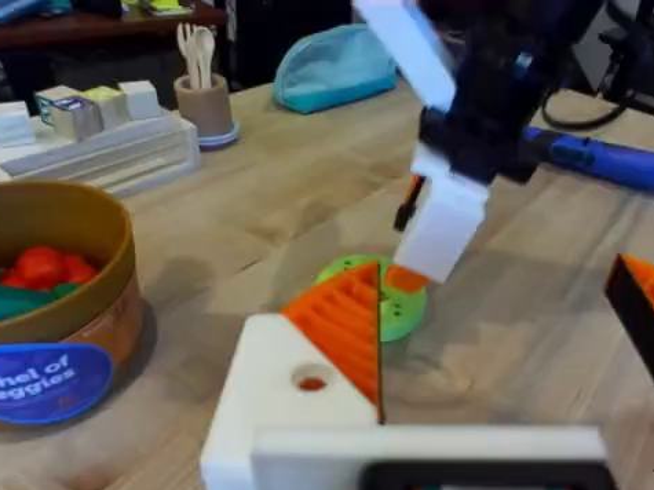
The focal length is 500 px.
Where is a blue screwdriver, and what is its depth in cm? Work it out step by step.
Location: (632, 167)
Edges: (608, 179), (615, 145)
Size in pixels = √((615 − 608)² + (179 − 145)²) = 35 px
Actual size ≈ 4.1 cm
Distance = focal length × actual size ÷ size in pixels = 500 × 4.1 ÷ 35 = 58.6 cm
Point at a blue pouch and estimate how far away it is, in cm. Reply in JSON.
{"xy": [336, 70], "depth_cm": 71.4}
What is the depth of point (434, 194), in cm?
29.0
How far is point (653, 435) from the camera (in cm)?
33.8
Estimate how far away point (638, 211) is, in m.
0.582
